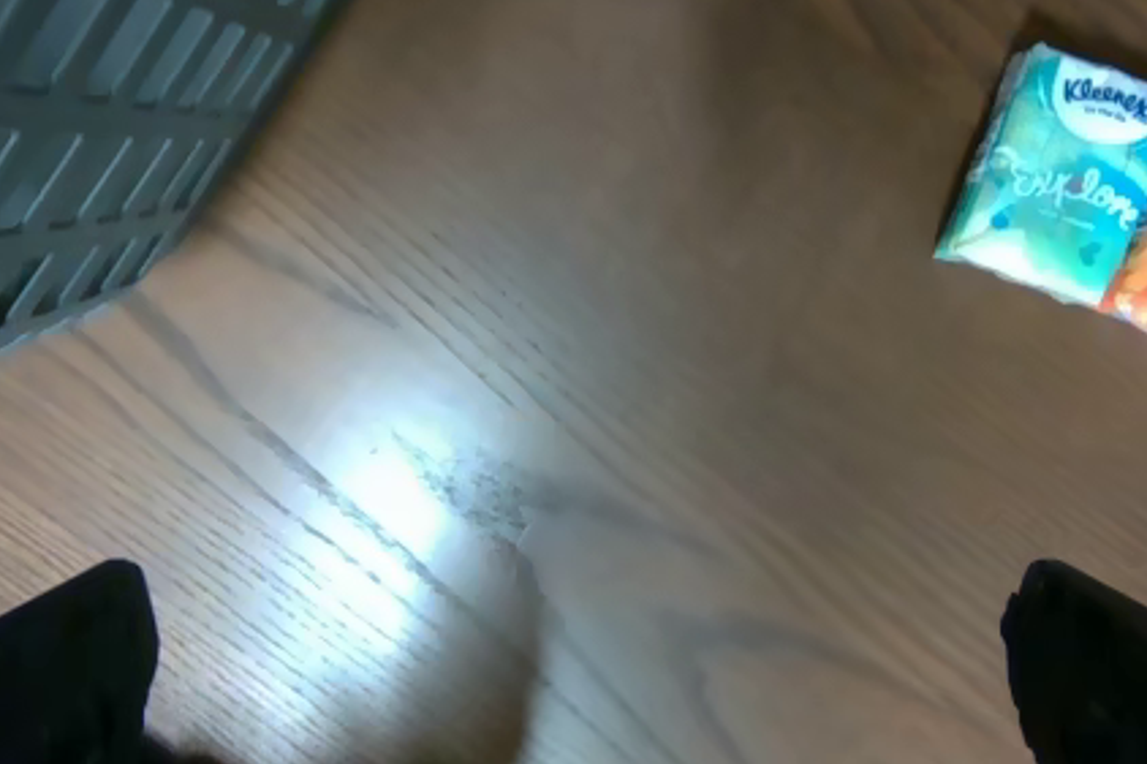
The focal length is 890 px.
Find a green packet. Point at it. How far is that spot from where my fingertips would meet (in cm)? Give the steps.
Where the fingertips would meet: at (562, 616), depth ≈ 9.5 cm
Green packet: at (1050, 210), depth ≈ 28.4 cm
Forward = object depth - fingertip depth = 28.4 - 9.5 = 18.9 cm
Right of the fingertips ≈ 15.6 cm
Down from the fingertips ≈ -6.4 cm
Straight-line distance = √(forward² + right² + down²) = √(18.9² + 15.6² + (-6.4)²) = 25.3 cm
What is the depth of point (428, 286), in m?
0.329
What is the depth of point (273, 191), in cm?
32.9
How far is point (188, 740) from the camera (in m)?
0.354
